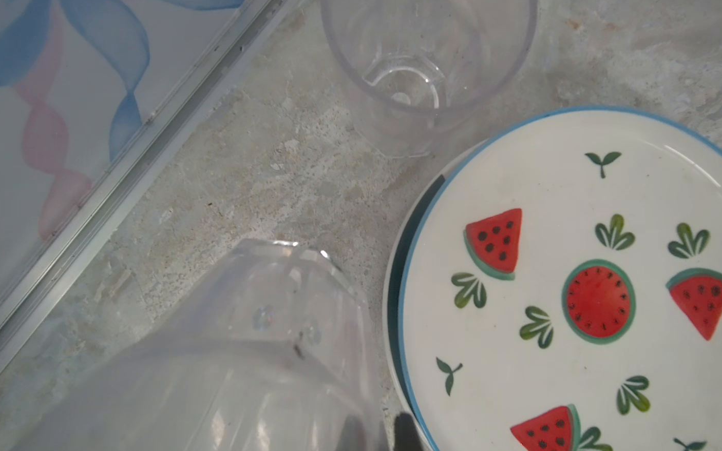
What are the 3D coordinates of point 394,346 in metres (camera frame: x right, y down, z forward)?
(0.017, 0.058, 0.172)

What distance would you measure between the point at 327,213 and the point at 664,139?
18.9cm

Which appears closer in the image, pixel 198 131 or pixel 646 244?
pixel 646 244

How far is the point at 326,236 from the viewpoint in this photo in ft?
0.704

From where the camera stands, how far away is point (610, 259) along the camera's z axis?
181mm

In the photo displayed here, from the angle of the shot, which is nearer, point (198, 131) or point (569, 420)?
point (569, 420)

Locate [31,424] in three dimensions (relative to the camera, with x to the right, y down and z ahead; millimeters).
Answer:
(-193, 109, 207)

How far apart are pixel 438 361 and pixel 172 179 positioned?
0.188m

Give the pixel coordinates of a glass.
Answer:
(209, 401)

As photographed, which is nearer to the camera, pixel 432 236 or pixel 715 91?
pixel 432 236

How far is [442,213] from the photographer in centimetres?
17.7

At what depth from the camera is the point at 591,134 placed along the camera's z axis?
0.181 meters

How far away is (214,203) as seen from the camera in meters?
0.218

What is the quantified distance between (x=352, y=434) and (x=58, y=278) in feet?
0.750

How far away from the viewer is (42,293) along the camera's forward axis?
218 millimetres

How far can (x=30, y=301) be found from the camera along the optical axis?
0.219 m

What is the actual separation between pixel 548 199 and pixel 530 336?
0.070 meters

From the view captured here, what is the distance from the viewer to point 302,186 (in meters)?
0.218
